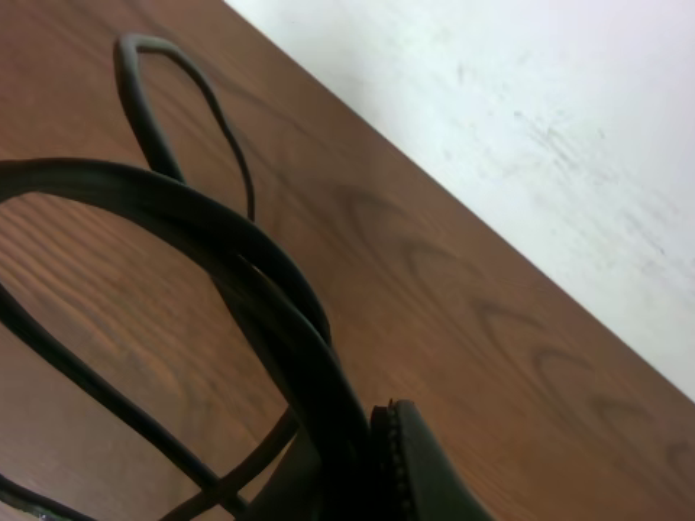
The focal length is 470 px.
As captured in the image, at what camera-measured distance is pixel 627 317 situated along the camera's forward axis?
0.574 m

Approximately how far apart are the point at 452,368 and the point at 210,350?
247mm

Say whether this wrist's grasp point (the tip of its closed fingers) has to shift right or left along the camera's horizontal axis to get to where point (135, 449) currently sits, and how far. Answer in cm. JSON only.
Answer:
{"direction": "left", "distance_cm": 16.4}

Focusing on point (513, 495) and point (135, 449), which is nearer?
point (135, 449)

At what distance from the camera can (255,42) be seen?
1.707 feet

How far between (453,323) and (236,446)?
0.255 metres

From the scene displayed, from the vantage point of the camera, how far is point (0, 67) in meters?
0.408

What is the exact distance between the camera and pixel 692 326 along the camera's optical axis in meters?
0.529

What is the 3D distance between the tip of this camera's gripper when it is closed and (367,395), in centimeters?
36.4

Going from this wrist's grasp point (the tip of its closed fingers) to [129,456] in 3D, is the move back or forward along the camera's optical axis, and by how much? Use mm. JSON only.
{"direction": "forward", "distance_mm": 263}

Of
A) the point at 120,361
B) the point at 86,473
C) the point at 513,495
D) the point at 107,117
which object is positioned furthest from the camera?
the point at 513,495

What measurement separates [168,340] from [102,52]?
0.279 meters

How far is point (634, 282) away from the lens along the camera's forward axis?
52.5 centimetres

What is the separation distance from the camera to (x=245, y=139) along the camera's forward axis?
47.9 centimetres

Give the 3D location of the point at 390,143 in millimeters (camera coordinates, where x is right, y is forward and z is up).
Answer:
(51, 552, 137)

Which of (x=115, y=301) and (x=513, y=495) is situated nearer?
(x=115, y=301)

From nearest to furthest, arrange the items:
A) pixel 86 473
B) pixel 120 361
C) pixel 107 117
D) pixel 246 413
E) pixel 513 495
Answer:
1. pixel 86 473
2. pixel 120 361
3. pixel 246 413
4. pixel 107 117
5. pixel 513 495

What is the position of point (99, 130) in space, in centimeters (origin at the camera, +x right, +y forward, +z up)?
(-22.0, 42.4, 11.5)

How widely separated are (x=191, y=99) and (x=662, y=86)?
1.367ft

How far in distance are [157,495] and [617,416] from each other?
52.3 cm

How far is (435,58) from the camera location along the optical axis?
1.450ft

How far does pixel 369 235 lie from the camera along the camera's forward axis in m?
0.503

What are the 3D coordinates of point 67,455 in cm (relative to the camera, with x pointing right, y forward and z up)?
(-20.1, 34.4, -14.0)

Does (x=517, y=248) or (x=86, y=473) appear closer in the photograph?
(x=86, y=473)

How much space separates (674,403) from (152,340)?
0.657 m

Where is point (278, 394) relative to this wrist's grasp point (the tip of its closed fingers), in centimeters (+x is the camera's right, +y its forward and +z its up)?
(-6.3, 32.0, -8.4)

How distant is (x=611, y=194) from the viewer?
45.3 centimetres
